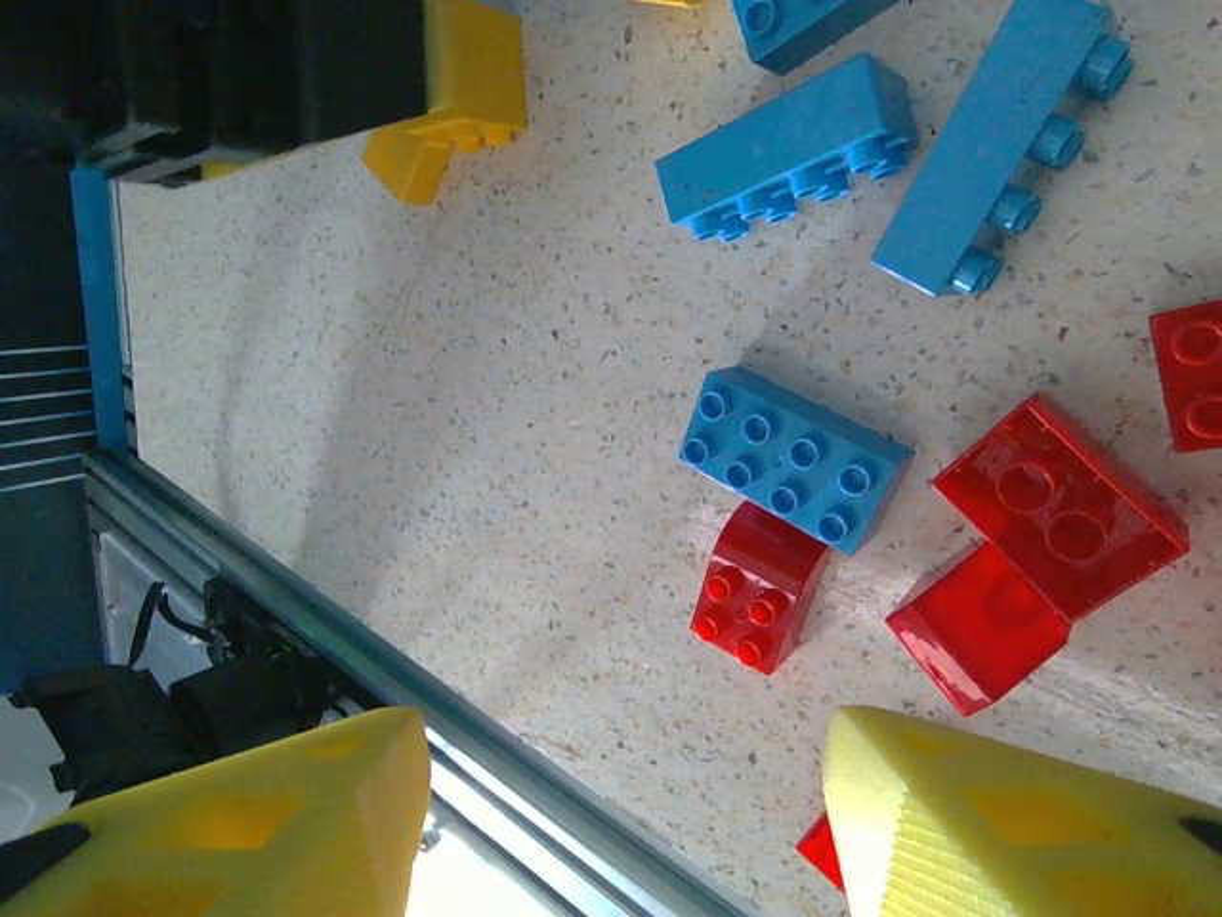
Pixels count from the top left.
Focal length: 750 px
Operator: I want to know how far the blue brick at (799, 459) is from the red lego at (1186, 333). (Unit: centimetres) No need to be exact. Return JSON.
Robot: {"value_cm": 9}
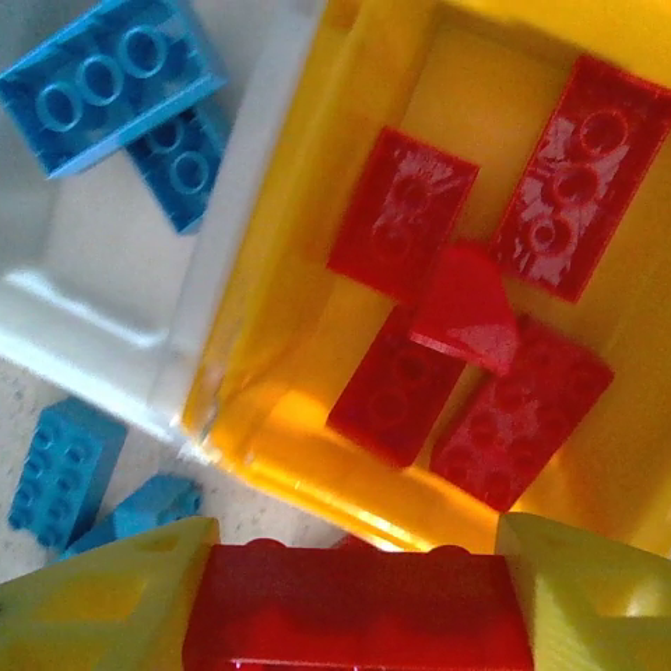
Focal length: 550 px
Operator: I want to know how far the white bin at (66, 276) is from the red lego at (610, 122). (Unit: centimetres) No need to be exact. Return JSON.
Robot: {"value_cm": 21}
